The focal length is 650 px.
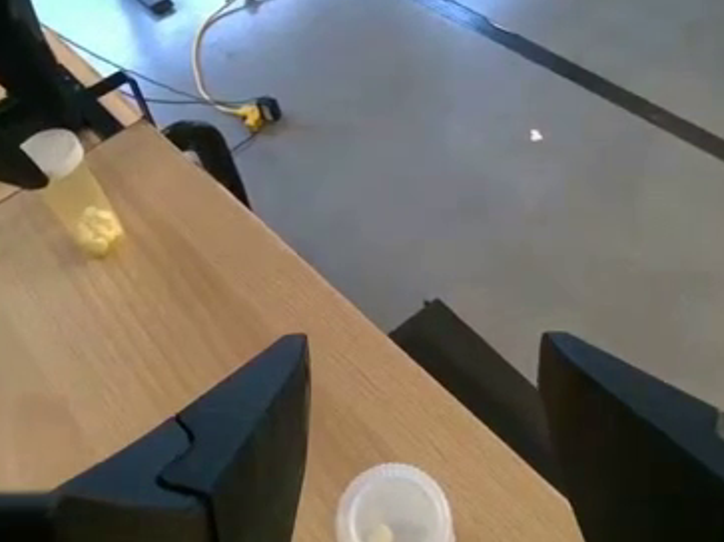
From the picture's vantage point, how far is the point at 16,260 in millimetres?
328

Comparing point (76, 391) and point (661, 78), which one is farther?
point (661, 78)

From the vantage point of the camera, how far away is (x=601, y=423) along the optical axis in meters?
0.083

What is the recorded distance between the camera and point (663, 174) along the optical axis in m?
1.640

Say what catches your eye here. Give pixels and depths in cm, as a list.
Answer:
- yellow bottle (82, 190): 29.0 cm
- white bottle (391, 531): 17.9 cm

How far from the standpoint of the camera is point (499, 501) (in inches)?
9.34

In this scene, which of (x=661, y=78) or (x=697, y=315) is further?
(x=661, y=78)

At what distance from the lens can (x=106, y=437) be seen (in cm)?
26.6

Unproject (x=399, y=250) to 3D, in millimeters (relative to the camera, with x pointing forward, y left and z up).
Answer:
(1574, -94, 52)

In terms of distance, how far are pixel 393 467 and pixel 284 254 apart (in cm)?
15.4

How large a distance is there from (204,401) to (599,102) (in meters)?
1.950

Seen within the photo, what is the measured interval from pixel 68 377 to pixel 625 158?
1.664 metres

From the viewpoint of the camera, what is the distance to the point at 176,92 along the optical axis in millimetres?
2028

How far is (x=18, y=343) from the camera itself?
29.7 centimetres

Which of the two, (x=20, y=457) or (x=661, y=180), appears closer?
(x=20, y=457)

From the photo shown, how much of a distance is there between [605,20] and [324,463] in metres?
2.171

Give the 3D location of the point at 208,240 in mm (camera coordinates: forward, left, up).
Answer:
(324, 77, 16)

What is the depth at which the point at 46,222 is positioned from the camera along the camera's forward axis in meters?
0.341
